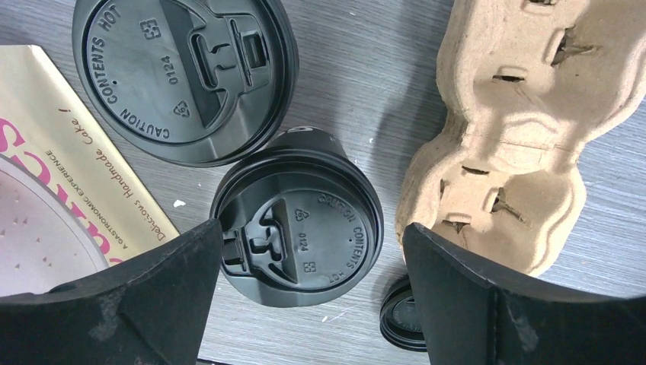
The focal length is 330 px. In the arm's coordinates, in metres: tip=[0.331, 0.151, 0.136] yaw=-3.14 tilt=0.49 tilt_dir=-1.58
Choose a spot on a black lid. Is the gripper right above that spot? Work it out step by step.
Black lid: at (400, 322)
Going straight down, the gripper lands at: (312, 220)
Offset right in the picture ≈ 0.086 m
Offset up in the picture ≈ -0.176 m
Picture right, in the arm's axes = (cos(yaw), sin(yaw)) = (cos(-3.14), sin(-3.14)) = (-1.000, -0.002)
Picture up, in the arm's axes = (-sin(yaw), cos(yaw)) = (0.002, -1.000)
Move = offset right × picture right + offset up × picture up = 0.086 × (-1.000, -0.002) + (-0.176) × (0.002, -1.000) = (-0.086, 0.176) m
Target = tip + move = (0.331, 0.151) + (-0.086, 0.176) = (0.245, 0.327) m
Distance to move = √((-0.086)² + 0.176²) = 0.196 m
Lined up (within 0.02 m)? 0.196 ≥ 0.02, so no
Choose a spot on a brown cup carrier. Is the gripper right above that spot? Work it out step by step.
Brown cup carrier: at (542, 60)
Going straight down, the gripper lands at: (312, 220)
Offset right in the picture ≈ 0.143 m
Offset up in the picture ≈ 0.070 m
Picture right, in the arm's axes = (cos(yaw), sin(yaw)) = (cos(-3.14), sin(-3.14)) = (-1.000, -0.002)
Picture up, in the arm's axes = (-sin(yaw), cos(yaw)) = (0.002, -1.000)
Move = offset right × picture right + offset up × picture up = 0.143 × (-1.000, -0.002) + 0.070 × (0.002, -1.000) = (-0.143, -0.070) m
Target = tip + move = (0.331, 0.151) + (-0.143, -0.070) = (0.188, 0.081) m
Distance to move = √((-0.143)² + (-0.070)²) = 0.159 m
Lined up (within 0.02 m)? 0.159 ≥ 0.02, so no
